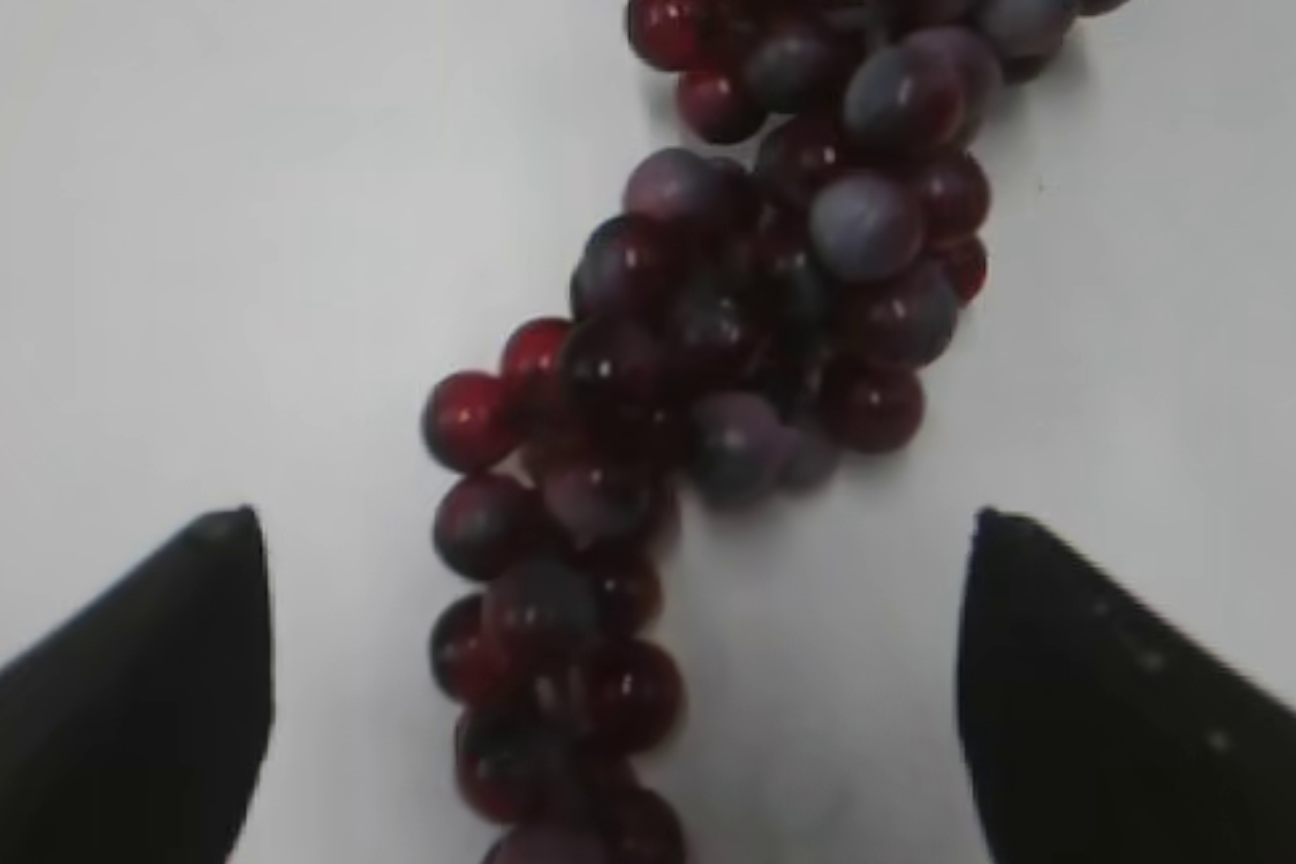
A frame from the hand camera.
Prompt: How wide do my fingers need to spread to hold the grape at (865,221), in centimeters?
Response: I'd estimate 2.0 centimeters.

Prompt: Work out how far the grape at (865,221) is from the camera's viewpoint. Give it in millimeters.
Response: Around 237 millimeters.

